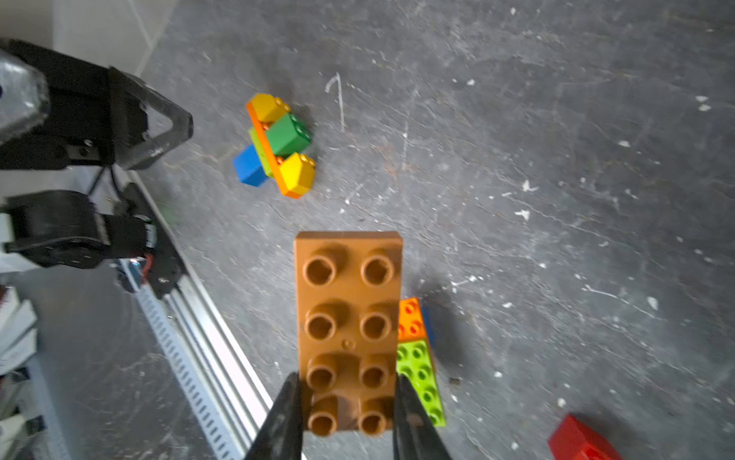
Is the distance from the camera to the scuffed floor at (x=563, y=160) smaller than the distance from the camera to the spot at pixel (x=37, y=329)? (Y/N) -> Y.
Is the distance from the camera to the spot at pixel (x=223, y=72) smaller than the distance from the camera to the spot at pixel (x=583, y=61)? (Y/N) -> N.
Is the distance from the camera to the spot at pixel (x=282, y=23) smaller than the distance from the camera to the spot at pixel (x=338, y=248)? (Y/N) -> N.
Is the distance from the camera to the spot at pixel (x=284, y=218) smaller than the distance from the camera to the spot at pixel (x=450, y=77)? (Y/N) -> N.
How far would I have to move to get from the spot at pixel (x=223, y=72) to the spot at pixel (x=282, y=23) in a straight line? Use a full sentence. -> The spot at pixel (x=223, y=72) and the spot at pixel (x=282, y=23) sit about 11.5 centimetres from each other.
